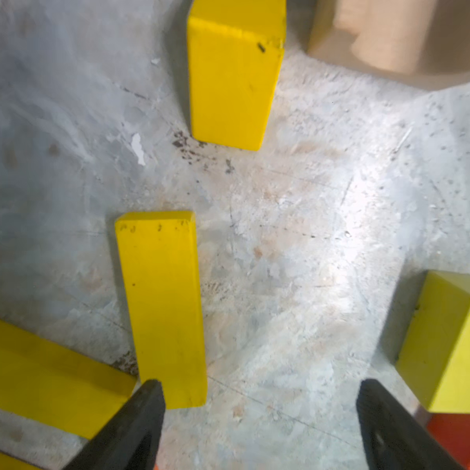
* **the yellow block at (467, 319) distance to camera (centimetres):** 11.7
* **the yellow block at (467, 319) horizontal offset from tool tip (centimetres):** right 9.2
